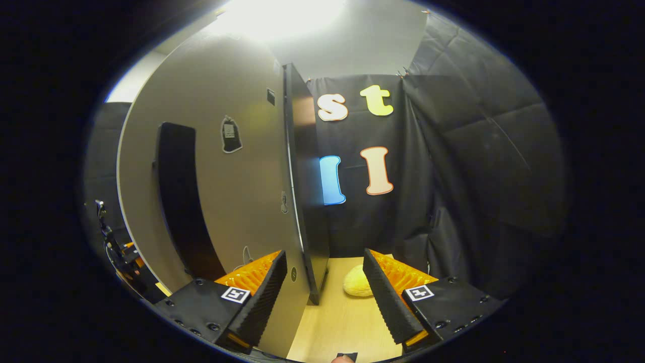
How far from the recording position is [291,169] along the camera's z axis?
380 millimetres

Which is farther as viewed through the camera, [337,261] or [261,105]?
[337,261]

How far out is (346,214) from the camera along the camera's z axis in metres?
0.957

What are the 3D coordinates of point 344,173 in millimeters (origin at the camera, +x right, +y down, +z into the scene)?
(127, -81, 951)

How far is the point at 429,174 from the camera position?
802 mm

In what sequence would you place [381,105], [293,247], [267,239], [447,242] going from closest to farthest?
1. [267,239]
2. [293,247]
3. [447,242]
4. [381,105]

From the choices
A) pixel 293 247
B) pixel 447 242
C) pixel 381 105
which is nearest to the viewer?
pixel 293 247

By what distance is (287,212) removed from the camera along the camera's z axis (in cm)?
34.9

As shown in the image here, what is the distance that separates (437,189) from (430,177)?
94 millimetres

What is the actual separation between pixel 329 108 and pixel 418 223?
1.015 meters

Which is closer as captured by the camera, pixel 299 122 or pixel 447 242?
pixel 299 122

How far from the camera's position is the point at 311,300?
18.91 inches

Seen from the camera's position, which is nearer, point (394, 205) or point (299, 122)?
point (299, 122)

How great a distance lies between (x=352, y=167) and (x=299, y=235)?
0.655 metres

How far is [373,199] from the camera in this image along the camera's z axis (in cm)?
93.3

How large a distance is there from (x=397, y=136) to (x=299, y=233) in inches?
34.24

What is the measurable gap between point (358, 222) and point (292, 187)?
0.686 m

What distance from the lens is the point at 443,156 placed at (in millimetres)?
629

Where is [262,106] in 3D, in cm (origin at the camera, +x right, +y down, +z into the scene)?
(-12.0, -17.4, 26.3)

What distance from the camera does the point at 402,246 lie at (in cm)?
88.2

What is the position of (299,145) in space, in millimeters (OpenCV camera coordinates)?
(-65, -118, 407)

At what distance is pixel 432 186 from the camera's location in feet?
2.623

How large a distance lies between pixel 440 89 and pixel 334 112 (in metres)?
0.674
